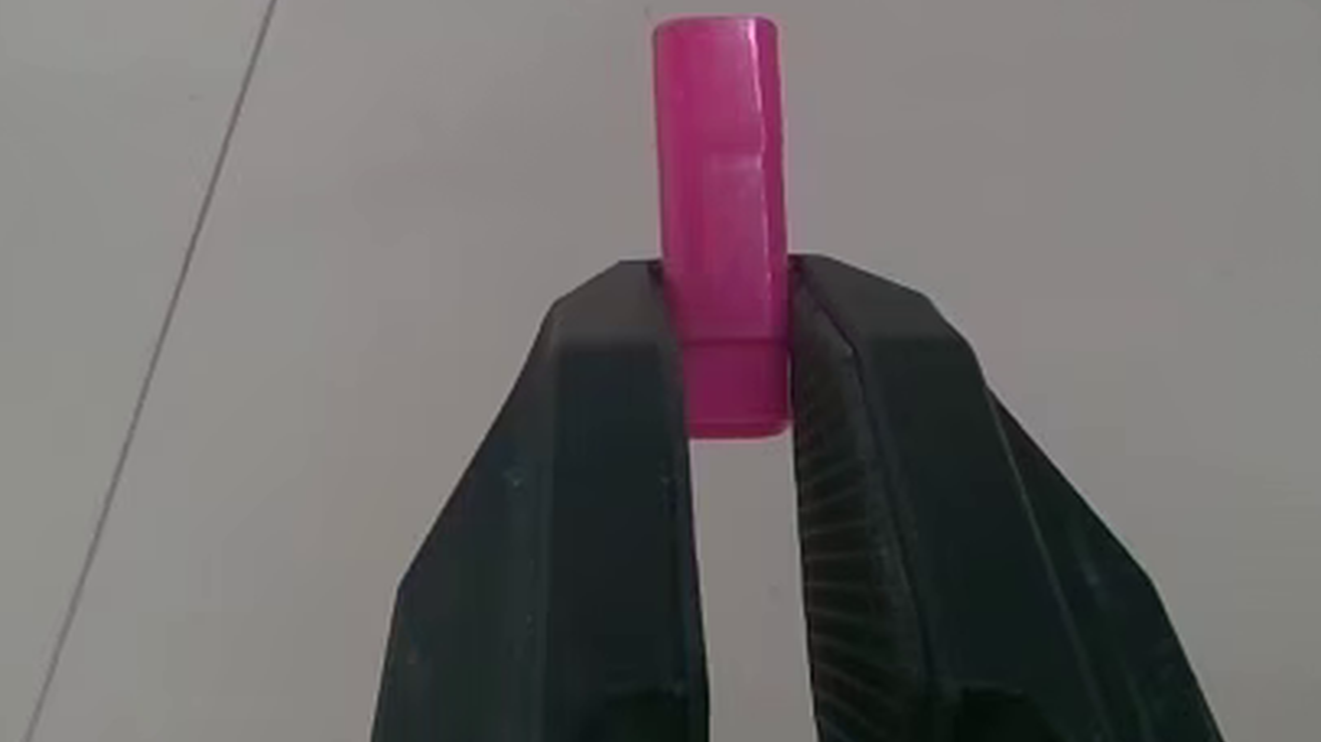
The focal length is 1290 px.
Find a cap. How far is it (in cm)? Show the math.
Pixel: (717, 200)
Opposite edges: (714, 18), (733, 438)
Size in the image = √((733 - 714)² + (438 - 18)²) = 420 px
Real size ≈ 3.2 cm
Distance from the camera = focal length · real size / size in the image = 1290 · 3.2 / 420 = 9.8 cm
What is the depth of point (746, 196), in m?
0.10
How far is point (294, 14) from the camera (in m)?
0.31
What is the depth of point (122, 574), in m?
0.25
